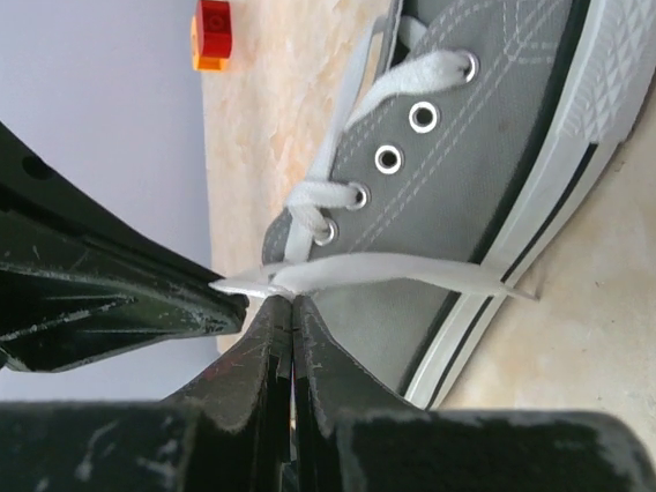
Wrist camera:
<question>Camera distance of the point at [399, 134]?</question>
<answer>approximately 14.5 centimetres</answer>
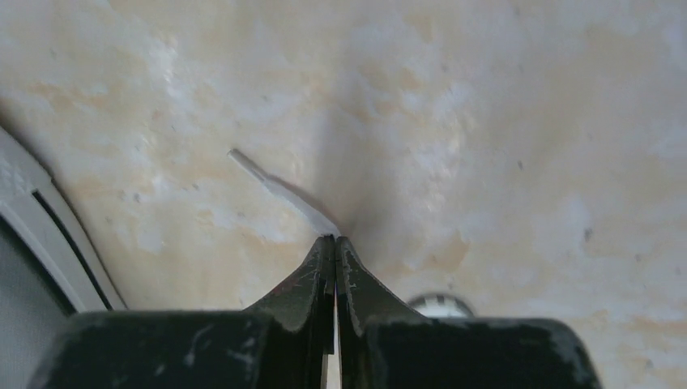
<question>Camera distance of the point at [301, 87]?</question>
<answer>approximately 13.1 centimetres</answer>
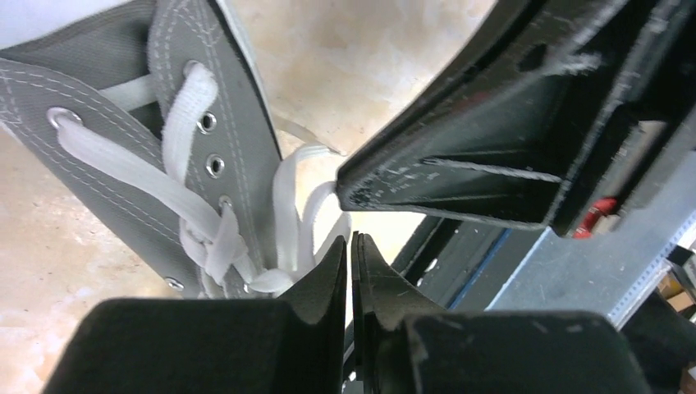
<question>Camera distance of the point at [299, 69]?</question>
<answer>approximately 18.2 centimetres</answer>
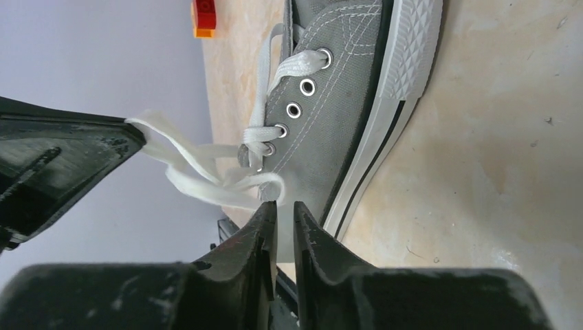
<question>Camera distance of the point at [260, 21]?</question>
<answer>approximately 32.5 centimetres</answer>
